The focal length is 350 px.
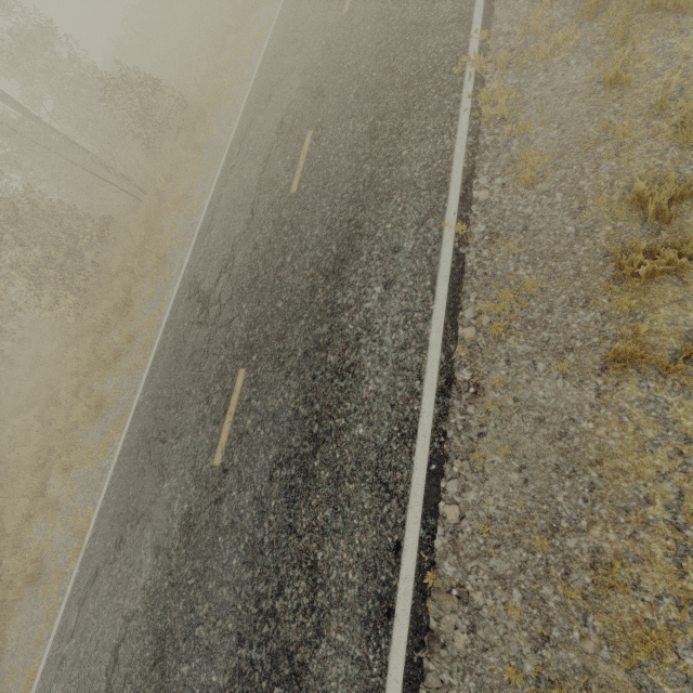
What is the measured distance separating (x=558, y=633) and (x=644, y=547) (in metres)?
1.18

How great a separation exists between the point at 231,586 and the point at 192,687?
1373mm

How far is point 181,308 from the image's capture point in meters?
8.71

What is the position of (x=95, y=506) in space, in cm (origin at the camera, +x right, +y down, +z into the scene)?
(-582, 371, 804)

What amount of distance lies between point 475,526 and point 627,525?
4.71 ft

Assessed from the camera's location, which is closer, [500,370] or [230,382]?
[500,370]

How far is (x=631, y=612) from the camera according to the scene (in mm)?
3166

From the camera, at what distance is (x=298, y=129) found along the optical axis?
8516 millimetres

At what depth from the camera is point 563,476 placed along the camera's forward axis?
148 inches

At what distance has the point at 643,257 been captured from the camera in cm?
378

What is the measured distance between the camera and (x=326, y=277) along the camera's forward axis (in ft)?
20.6

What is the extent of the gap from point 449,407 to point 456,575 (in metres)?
1.91

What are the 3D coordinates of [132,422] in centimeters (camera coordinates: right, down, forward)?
(-503, 180, 816)

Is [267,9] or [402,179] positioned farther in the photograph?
[267,9]

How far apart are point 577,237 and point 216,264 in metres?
7.37

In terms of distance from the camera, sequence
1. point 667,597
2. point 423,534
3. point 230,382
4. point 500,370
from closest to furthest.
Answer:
point 667,597
point 423,534
point 500,370
point 230,382

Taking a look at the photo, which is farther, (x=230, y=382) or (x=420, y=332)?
(x=230, y=382)

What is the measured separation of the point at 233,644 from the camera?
15.8ft

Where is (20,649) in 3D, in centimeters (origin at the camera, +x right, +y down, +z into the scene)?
(-731, 678, 776)

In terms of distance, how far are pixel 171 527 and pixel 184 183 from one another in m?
10.7

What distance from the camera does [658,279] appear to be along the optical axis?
12.8 ft

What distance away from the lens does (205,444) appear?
6441 millimetres

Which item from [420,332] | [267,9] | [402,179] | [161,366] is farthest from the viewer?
[267,9]
